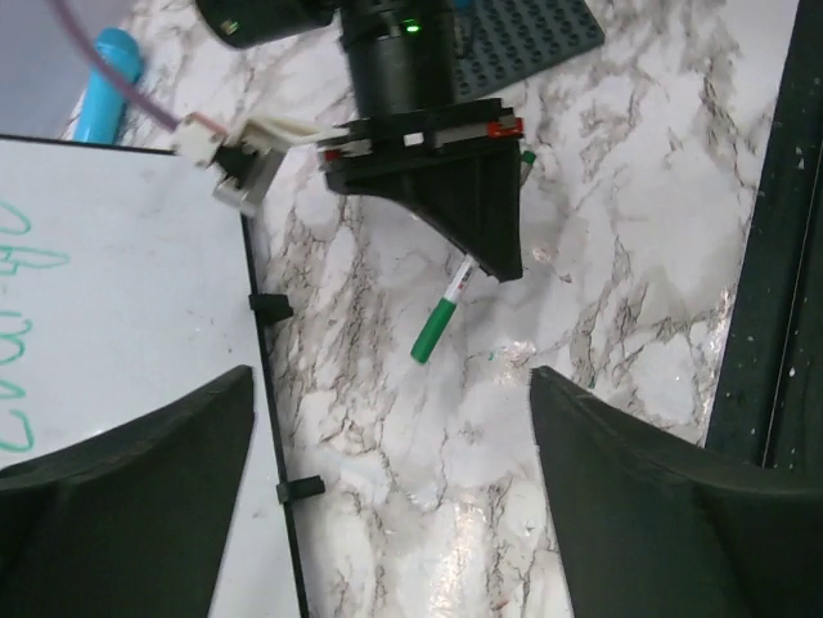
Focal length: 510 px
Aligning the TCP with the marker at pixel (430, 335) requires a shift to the right.
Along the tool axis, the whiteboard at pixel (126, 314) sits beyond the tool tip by 14 cm.
